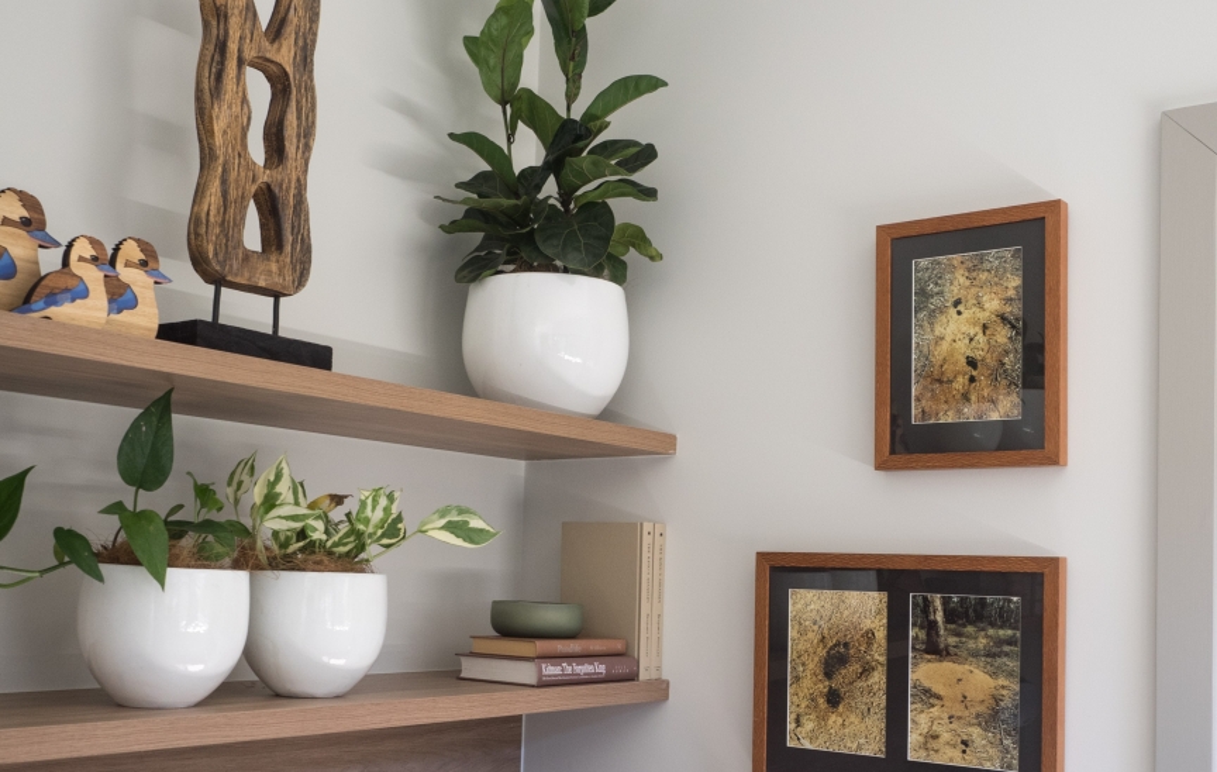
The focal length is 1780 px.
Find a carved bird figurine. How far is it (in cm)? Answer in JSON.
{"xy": [73, 286], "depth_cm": 176.6}
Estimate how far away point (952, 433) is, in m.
2.139
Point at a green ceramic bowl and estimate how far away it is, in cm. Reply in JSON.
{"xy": [535, 619], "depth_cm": 225.3}
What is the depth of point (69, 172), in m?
1.996
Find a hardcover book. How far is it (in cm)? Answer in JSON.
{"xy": [548, 669], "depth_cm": 219.0}
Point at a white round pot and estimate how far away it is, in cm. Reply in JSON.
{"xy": [162, 633], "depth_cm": 179.9}
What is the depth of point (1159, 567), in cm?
198.8
